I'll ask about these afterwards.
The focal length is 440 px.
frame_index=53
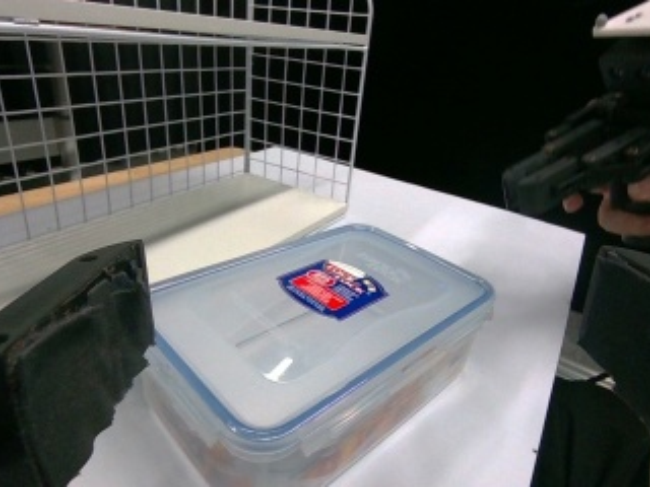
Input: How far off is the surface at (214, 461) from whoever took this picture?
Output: approximately 18.7 cm
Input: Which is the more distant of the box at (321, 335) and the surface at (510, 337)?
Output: the surface at (510, 337)
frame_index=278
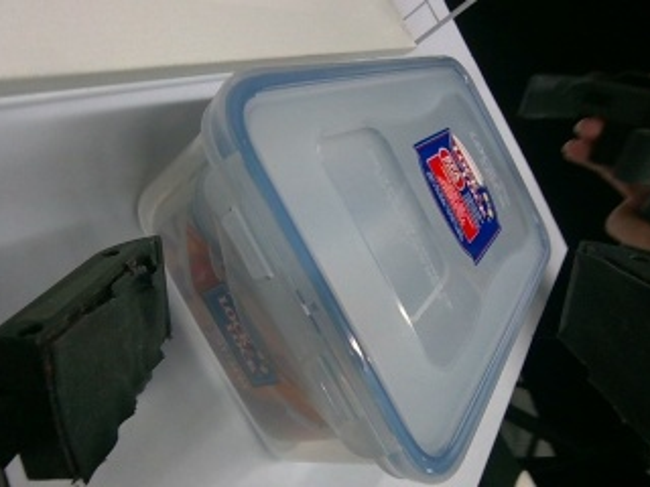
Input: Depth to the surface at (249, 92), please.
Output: approximately 11.4 cm
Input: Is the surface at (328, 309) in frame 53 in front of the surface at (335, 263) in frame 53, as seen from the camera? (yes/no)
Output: yes
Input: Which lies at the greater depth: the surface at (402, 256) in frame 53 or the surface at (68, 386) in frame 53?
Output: the surface at (402, 256) in frame 53
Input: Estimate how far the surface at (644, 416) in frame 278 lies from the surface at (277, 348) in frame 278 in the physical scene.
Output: approximately 8.4 cm
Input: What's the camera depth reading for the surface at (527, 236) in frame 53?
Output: approximately 53.9 cm
